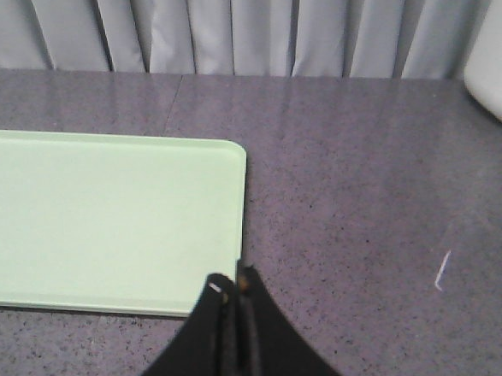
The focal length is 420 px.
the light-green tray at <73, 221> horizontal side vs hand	left
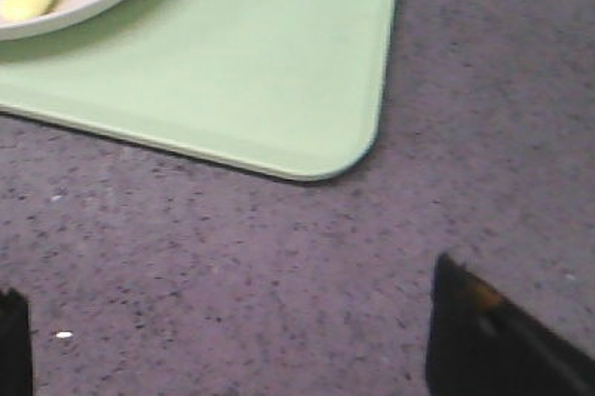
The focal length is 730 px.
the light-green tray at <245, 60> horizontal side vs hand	right
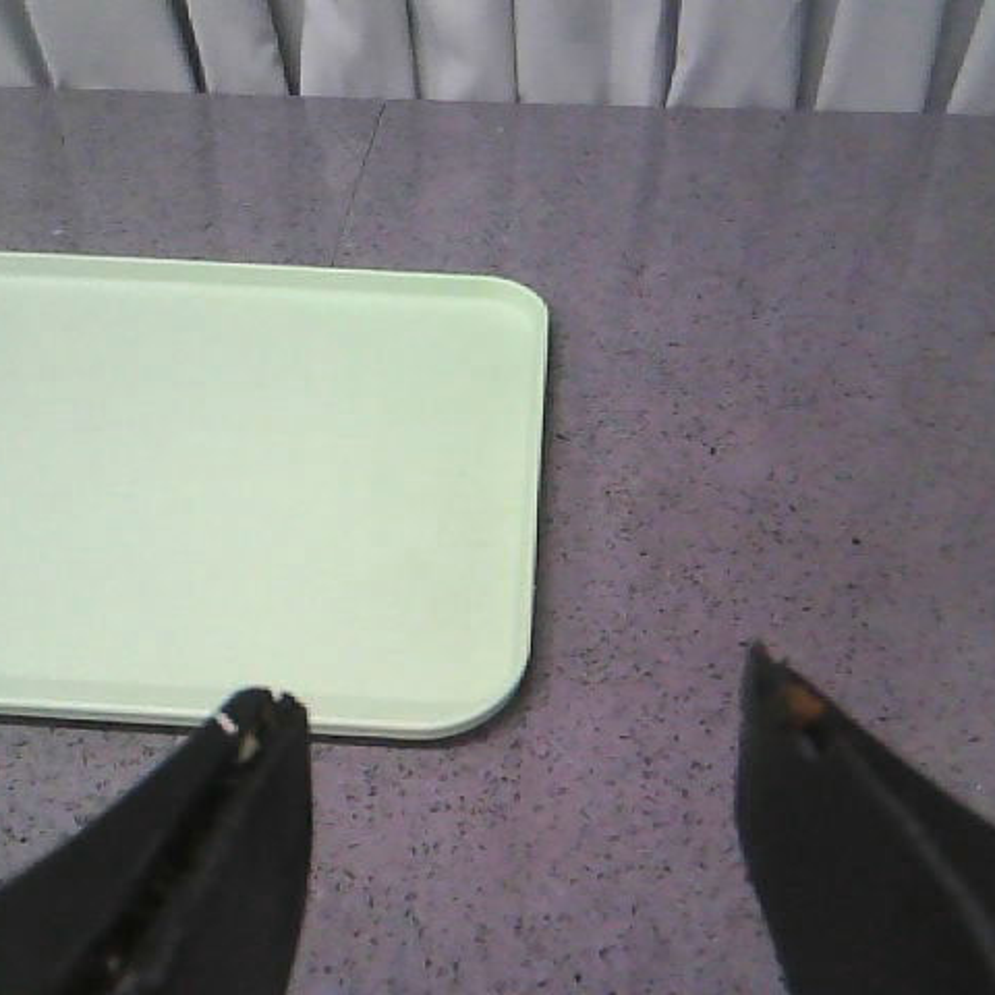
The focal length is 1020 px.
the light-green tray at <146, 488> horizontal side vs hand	left
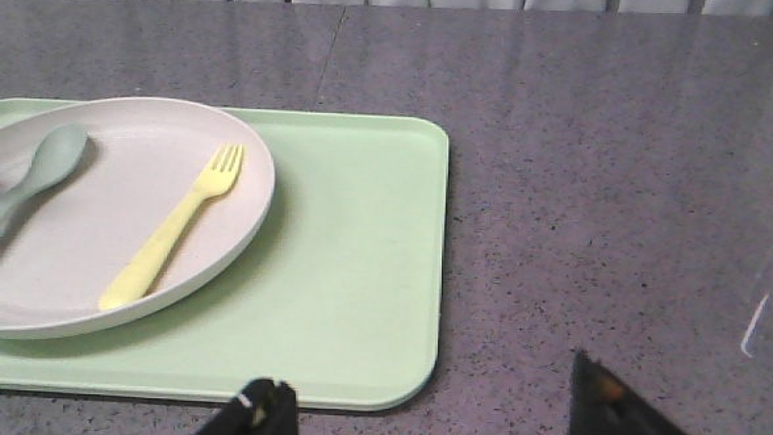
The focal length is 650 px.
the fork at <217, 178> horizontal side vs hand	left
